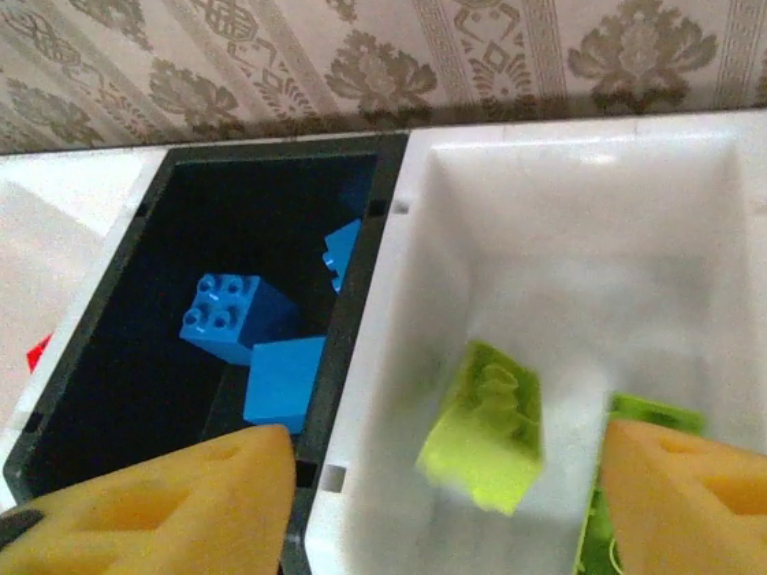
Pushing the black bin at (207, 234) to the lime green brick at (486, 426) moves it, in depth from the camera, closer
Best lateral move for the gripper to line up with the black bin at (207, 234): left.
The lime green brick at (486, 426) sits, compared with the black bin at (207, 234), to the right in the photo.
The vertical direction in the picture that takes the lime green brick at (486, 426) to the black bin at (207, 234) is up.
